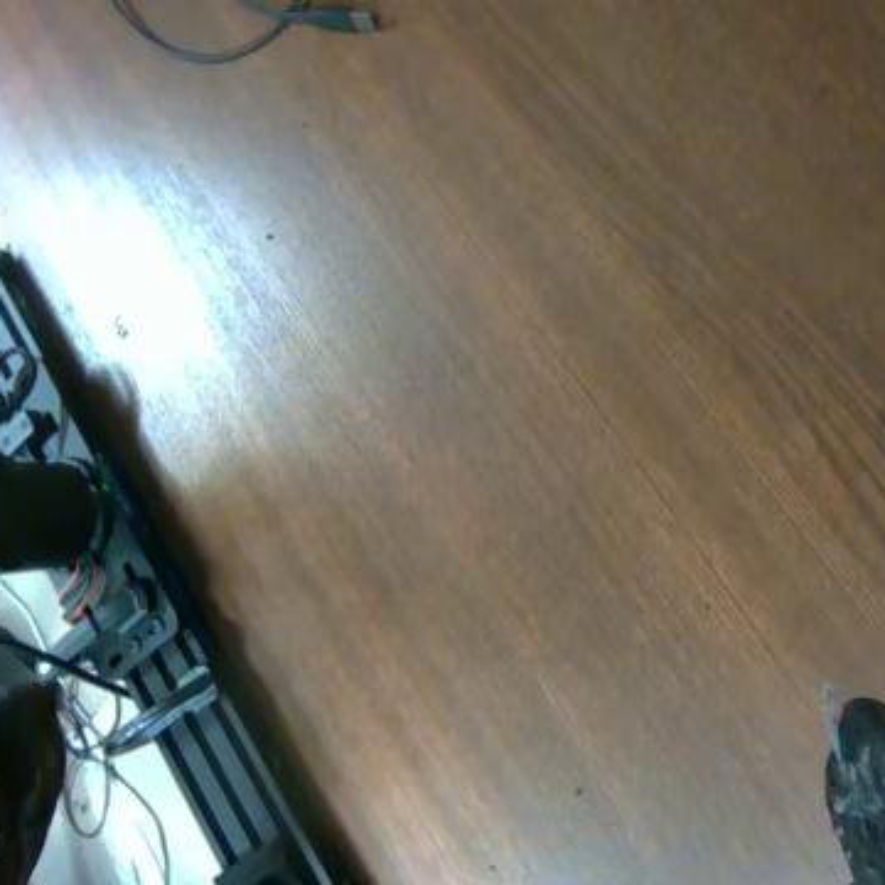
I want to know the distance between the gripper fingertips and the metal rail at x=183, y=633. (Unit: m) -> Close to 0.404 meters.
